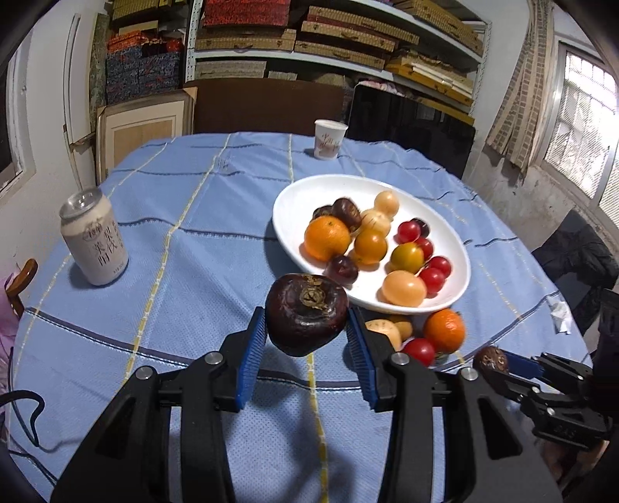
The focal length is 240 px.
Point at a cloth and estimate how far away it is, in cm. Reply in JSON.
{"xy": [192, 201], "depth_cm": 31.2}
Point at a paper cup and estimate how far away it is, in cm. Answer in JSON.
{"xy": [329, 131], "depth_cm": 45.0}
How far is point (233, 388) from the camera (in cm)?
6.5
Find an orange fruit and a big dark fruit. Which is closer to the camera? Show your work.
Orange fruit: at (327, 236), depth ≈ 22.8 cm
Big dark fruit: at (306, 310), depth ≈ 11.0 cm
Comparison: 11.0 < 22.8
Closer: big dark fruit
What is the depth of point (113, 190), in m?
0.29
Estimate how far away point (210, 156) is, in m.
0.44
